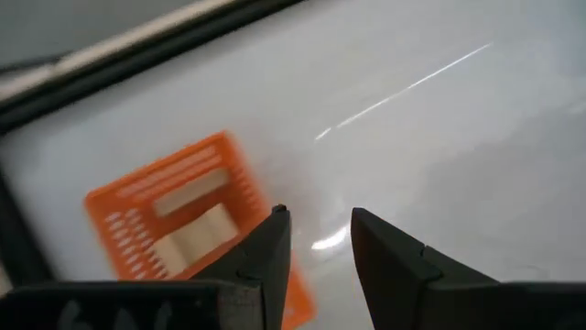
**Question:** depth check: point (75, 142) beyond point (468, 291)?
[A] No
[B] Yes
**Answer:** B

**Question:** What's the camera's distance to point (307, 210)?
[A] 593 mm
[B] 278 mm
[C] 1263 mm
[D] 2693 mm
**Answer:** B

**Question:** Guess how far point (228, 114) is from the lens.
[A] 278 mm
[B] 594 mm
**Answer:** A

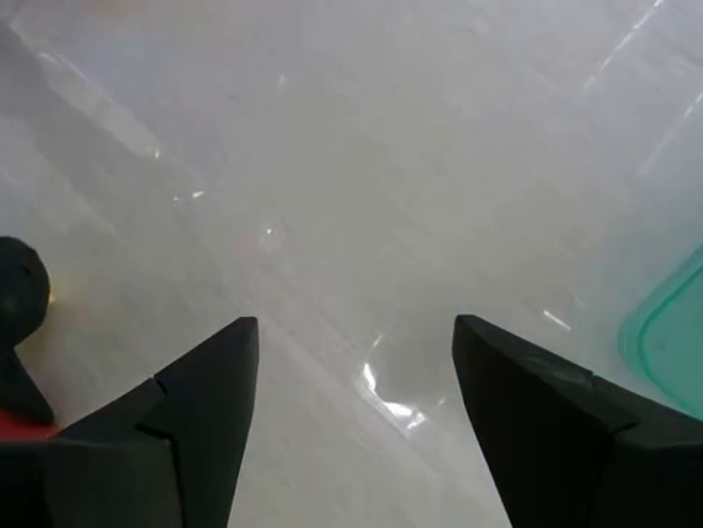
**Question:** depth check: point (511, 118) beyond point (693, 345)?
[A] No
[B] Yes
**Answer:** B

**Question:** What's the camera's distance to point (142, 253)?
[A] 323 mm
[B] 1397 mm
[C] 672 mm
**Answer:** A

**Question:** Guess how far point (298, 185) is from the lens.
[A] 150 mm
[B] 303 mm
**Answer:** B

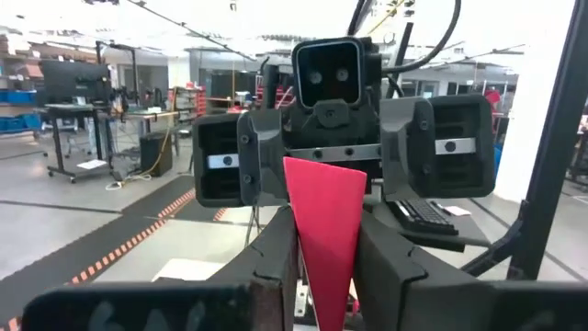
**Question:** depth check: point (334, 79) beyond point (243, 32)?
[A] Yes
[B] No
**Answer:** B

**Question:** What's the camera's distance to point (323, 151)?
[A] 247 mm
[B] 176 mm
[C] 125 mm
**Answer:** B

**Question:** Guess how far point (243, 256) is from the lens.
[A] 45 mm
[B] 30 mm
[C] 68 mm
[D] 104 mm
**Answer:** C

